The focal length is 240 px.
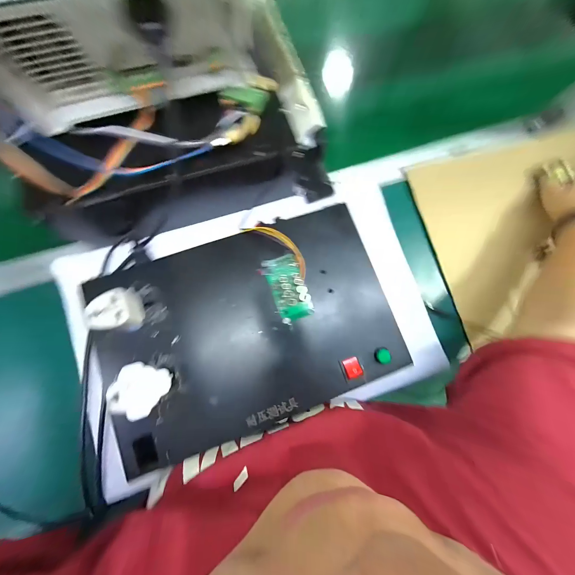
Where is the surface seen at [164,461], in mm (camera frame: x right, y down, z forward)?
(-133, 189, 262)

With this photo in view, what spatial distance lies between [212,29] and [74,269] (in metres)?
0.332

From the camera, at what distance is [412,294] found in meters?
0.364

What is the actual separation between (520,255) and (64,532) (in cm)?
68.6

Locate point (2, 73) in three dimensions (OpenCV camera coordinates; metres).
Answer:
(-0.230, -0.173, 0.195)

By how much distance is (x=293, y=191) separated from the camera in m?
0.365

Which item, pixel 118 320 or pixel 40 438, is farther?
pixel 40 438

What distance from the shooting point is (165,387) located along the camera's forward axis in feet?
0.783

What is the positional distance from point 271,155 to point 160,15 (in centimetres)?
13.8

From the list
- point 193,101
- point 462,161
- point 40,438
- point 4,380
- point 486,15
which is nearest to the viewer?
point 193,101

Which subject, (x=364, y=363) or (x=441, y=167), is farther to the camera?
(x=441, y=167)

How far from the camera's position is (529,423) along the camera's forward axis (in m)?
0.186

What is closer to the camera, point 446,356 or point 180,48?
point 180,48

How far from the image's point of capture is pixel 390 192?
1.374 ft

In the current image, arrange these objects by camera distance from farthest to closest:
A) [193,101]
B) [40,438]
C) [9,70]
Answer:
[40,438], [193,101], [9,70]

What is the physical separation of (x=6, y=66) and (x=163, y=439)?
36.5 cm

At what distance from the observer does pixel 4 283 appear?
34.5 centimetres

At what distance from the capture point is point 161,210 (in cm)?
32.7

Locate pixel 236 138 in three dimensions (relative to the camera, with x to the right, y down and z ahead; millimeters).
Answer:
(-53, -157, 255)

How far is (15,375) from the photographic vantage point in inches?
12.02

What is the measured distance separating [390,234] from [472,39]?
0.845 metres

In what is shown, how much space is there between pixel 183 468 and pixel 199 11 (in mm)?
432

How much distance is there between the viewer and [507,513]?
6.07 inches
